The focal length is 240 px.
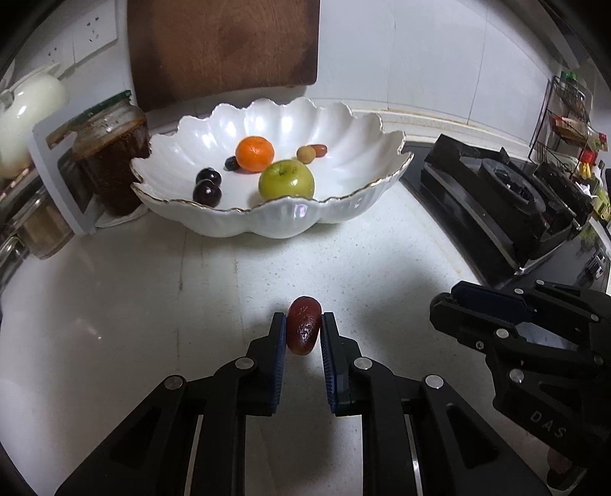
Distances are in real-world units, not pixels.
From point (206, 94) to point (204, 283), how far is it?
27.0cm

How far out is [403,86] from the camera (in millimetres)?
324

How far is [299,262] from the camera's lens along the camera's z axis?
0.618 feet

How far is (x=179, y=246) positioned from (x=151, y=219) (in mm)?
70

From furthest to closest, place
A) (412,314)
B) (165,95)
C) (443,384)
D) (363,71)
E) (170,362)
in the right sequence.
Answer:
(363,71) > (165,95) > (412,314) > (170,362) > (443,384)

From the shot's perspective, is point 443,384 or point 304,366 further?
point 304,366

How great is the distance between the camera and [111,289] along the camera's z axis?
166 mm

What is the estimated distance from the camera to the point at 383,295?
0.169 metres

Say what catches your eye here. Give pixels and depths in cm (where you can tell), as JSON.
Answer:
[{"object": "orange mandarin", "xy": [255, 153], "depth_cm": 23.6}, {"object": "white speckled stone bench", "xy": [153, 290], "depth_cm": 16.8}, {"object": "dark wooden cutting board", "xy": [223, 50]}, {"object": "green lid", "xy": [116, 100]}, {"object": "small tan round fruit", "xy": [306, 153], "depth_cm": 26.1}, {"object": "oblong dark-red glossy fruit", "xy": [303, 325], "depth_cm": 11.5}]

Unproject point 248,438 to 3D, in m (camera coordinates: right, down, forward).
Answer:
(-0.032, 0.105, 0.105)

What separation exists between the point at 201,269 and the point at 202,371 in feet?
0.278

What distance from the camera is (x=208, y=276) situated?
0.179 metres

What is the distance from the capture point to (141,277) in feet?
0.579

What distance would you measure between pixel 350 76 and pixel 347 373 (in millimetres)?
421

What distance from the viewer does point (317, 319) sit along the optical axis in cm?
11.9

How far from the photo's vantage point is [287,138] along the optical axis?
0.312 meters

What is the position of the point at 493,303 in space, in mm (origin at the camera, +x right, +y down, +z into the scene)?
(114, 27, 105)
